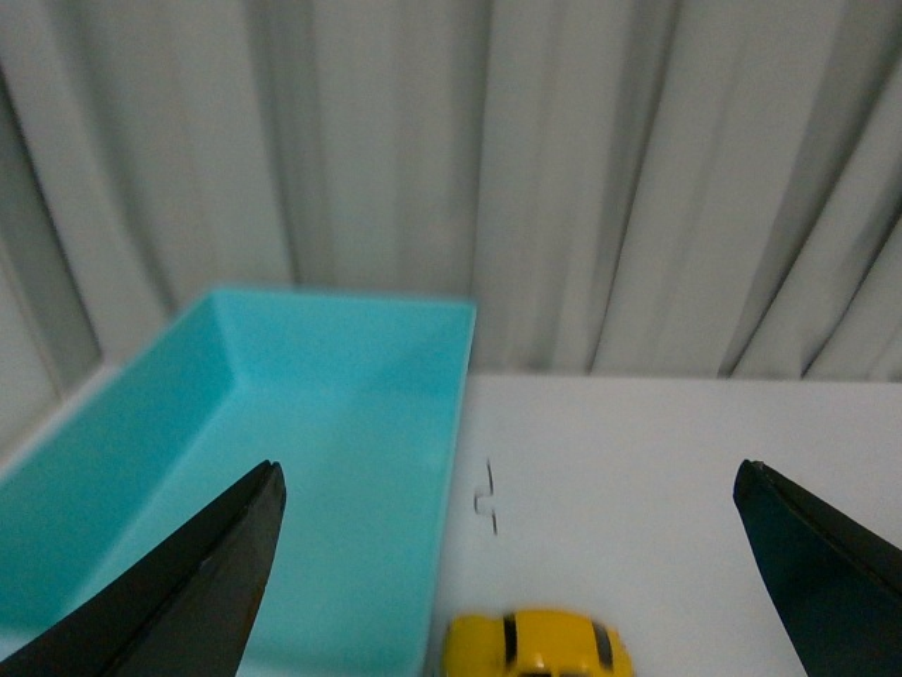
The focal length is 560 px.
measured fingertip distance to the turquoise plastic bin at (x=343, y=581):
31.0 cm.
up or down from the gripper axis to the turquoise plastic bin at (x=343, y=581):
Down.
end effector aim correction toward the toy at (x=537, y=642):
3.9 cm to the right, then 22.2 cm down.
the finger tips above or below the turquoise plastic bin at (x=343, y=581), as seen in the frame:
Above.
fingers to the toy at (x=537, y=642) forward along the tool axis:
10.6 cm.
